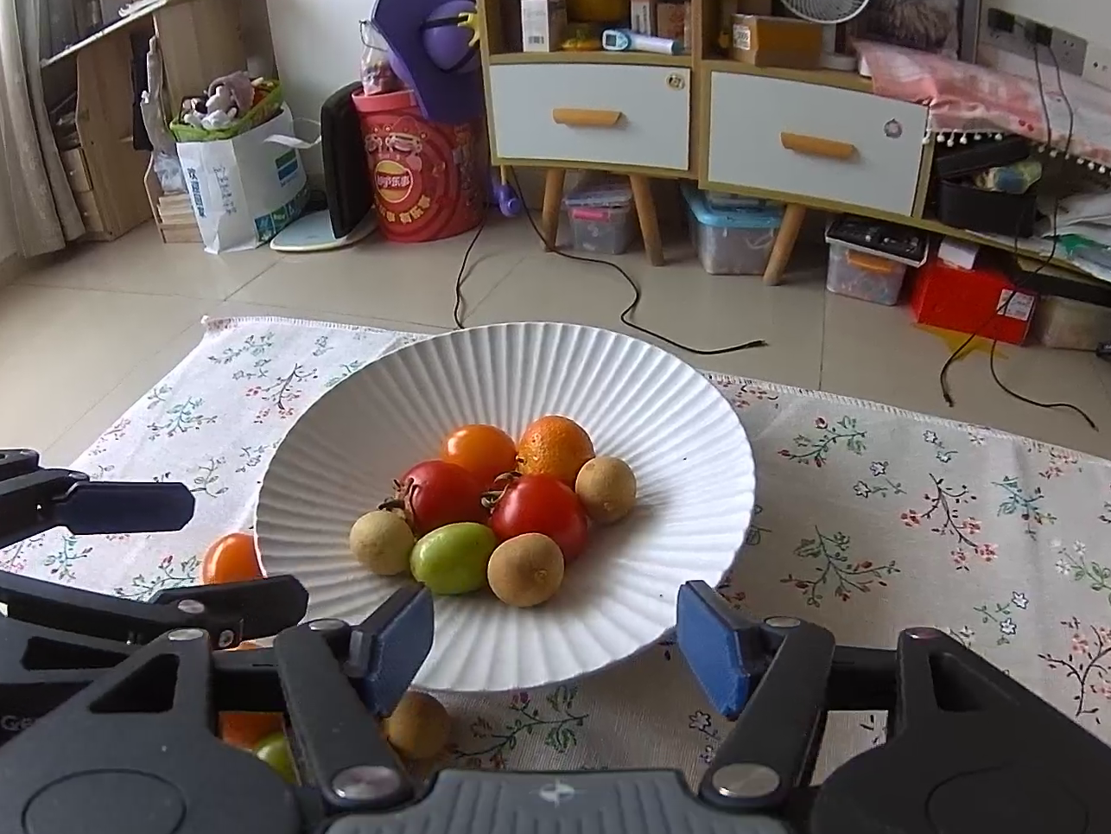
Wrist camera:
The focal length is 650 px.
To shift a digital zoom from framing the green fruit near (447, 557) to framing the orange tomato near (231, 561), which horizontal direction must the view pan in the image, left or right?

Left

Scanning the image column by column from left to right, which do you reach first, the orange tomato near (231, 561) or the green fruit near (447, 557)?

The orange tomato

